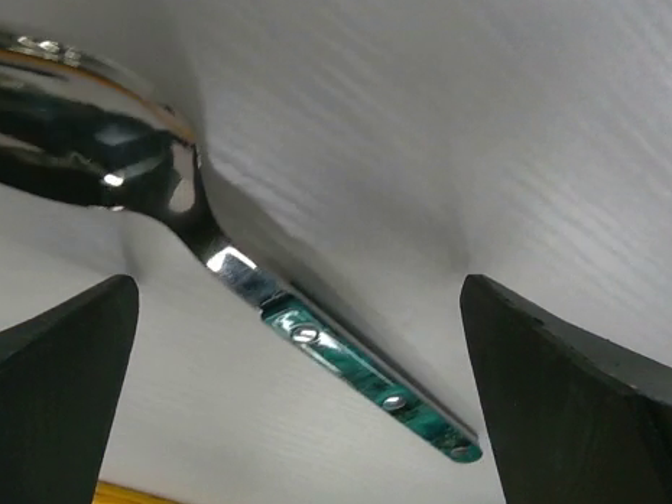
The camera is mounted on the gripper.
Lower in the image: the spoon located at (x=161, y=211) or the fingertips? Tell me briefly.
In the image, the fingertips appear lower than the spoon located at (x=161, y=211).
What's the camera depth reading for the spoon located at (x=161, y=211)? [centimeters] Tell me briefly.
About 11.9 cm from the camera.
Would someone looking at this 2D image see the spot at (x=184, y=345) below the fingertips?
Yep.
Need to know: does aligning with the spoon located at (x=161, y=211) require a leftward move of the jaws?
Yep
